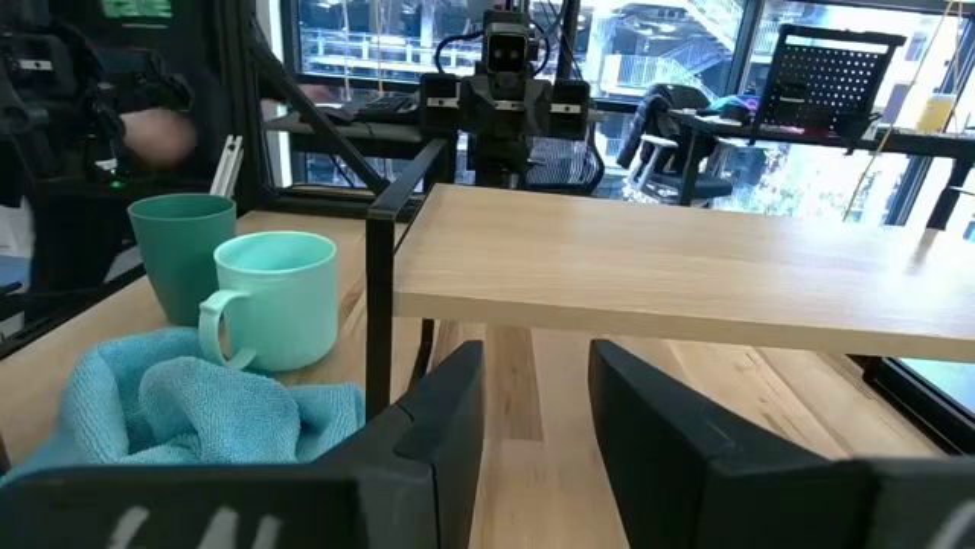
- How far ahead along the tool axis is the green cup at column 185, row 223 from the TCP? Measure in cm. A rough figure will do. Just the number.
= 28
- fingertips—the light turquoise mug at column 276, row 302 distance? Measure in cm. A rough figure will do. Just the number.
= 29
- Measure the sideways offset of the green cup at column 185, row 223 from the jaws. Measure in cm. A rough figure will do. Just the number. Positive means right.
= -26
